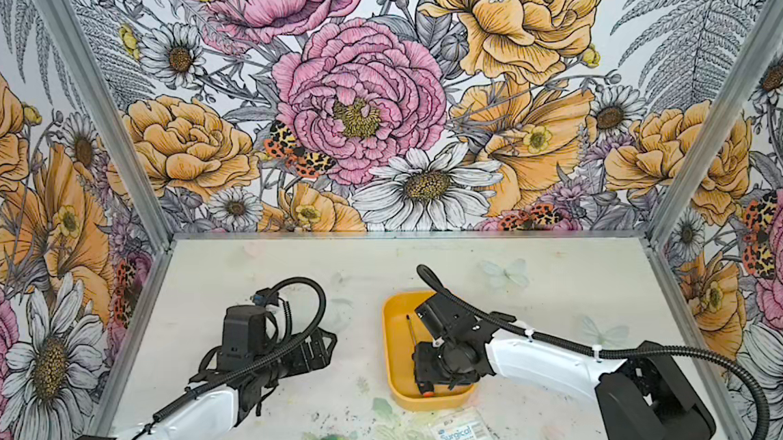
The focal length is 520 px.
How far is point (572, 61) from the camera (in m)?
0.96
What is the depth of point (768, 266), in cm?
92.5
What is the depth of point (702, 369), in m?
1.03
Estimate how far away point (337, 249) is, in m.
1.23
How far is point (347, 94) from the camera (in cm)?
100.6
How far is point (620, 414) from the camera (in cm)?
50.8
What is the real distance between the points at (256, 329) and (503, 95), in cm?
65.5
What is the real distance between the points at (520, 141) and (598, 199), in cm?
27.2
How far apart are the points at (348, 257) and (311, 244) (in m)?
0.10
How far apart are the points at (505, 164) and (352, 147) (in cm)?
33.3
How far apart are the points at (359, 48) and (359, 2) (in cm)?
7.9
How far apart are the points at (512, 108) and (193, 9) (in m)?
0.61
